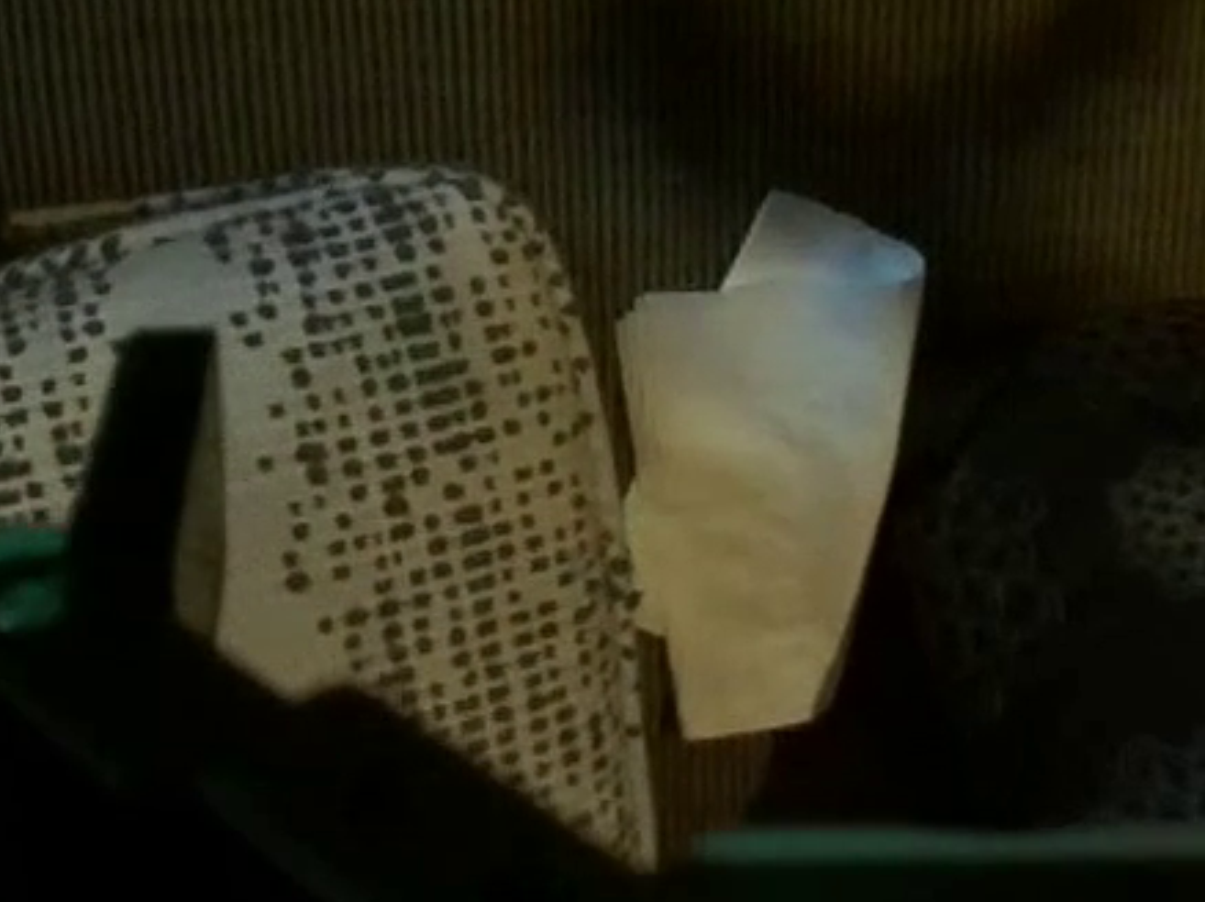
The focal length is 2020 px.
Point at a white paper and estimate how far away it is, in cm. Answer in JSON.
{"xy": [766, 364], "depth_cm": 68.4}
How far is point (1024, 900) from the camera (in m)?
0.09
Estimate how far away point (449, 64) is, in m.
0.65
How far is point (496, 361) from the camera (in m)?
0.55
